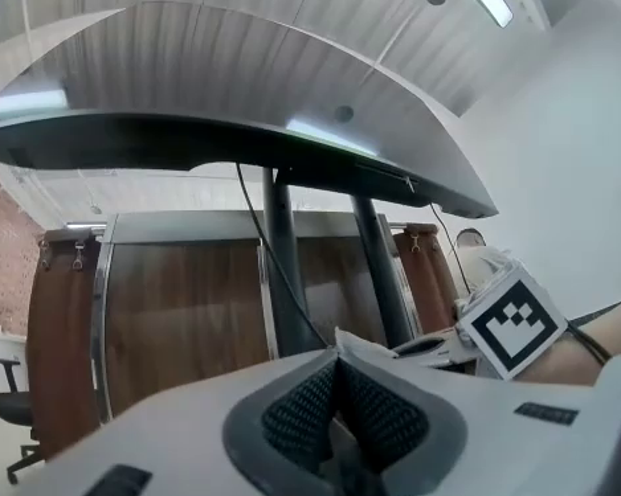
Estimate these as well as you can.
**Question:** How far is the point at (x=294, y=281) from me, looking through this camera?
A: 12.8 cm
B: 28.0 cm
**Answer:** B

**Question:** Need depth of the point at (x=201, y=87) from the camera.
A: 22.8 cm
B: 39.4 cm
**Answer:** A

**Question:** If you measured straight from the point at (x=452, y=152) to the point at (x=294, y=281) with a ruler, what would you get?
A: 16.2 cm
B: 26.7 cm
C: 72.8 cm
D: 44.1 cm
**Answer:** C

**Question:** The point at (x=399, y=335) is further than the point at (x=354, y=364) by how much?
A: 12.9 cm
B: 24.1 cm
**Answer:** B

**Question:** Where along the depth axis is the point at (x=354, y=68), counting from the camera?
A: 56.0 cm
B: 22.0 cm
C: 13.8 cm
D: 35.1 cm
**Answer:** A

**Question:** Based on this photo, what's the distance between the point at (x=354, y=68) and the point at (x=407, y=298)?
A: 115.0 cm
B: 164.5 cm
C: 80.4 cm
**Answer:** C

